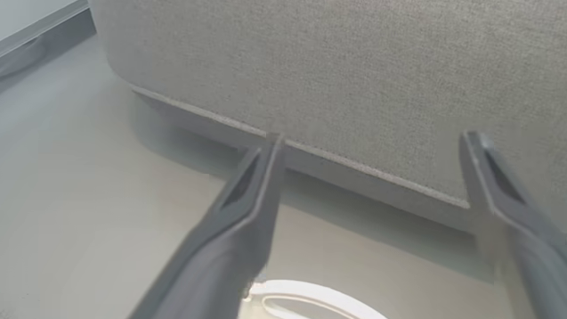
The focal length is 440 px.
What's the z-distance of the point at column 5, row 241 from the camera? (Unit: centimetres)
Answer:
Approximately 49.9 centimetres.
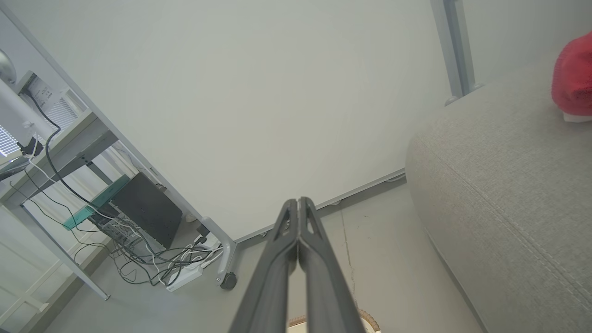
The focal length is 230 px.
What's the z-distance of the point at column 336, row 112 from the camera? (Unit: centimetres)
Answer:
Approximately 68.2 centimetres.
